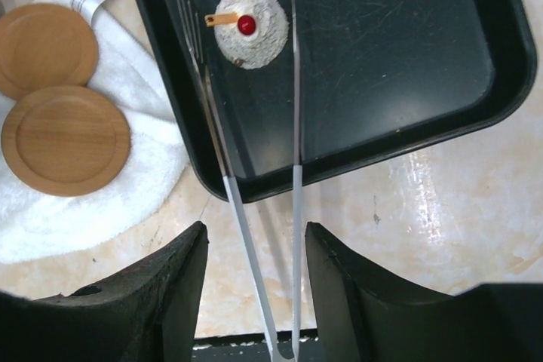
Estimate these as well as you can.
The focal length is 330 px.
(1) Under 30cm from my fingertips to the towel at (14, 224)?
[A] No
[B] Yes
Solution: B
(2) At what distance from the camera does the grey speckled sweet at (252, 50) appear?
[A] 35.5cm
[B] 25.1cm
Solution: B
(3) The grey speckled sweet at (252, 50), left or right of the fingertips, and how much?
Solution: Left: 0.7cm.
